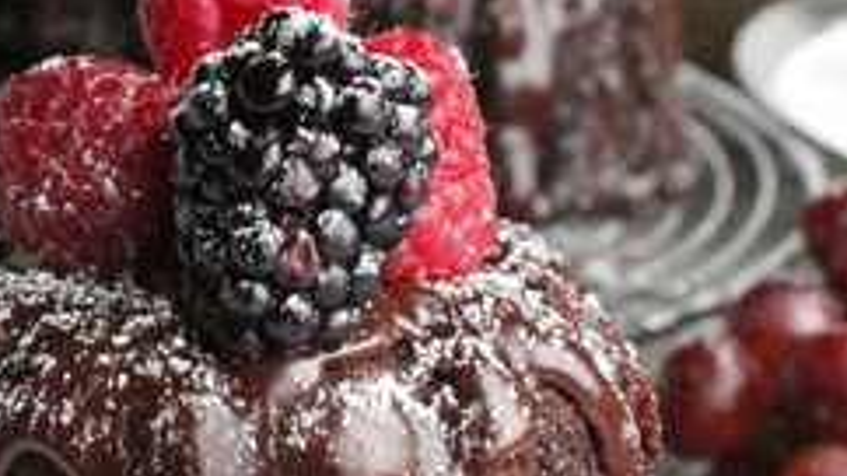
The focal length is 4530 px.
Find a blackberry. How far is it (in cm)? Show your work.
Position in the image: (295, 183)
Edge pixels: (257, 355), (330, 22)
Apparent span = √((330 − 257)² + (355 − 22)²) = 341 px
Actual span ≈ 3.0 cm
Distance from the camera = focal length × actual span / apparent span = 4530 × 3.0 / 341 = 39.9 cm
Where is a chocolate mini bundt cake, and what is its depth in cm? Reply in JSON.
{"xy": [229, 474], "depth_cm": 41.5}
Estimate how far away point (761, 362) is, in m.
0.59
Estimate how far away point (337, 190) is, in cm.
40.4
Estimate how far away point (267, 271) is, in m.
0.41
